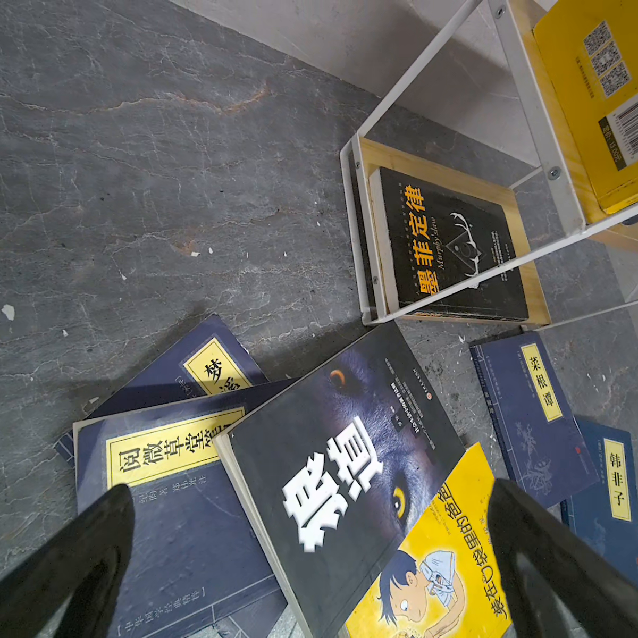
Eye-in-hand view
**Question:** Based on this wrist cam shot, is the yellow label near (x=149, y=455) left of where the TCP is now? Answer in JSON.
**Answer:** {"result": true}

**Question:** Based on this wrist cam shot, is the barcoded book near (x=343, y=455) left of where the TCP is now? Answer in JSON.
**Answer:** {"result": false}

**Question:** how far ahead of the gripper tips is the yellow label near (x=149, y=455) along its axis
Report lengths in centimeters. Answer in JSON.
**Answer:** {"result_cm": 10.1}

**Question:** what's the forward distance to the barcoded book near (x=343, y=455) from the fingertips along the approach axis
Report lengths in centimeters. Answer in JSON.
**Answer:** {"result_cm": 13.8}

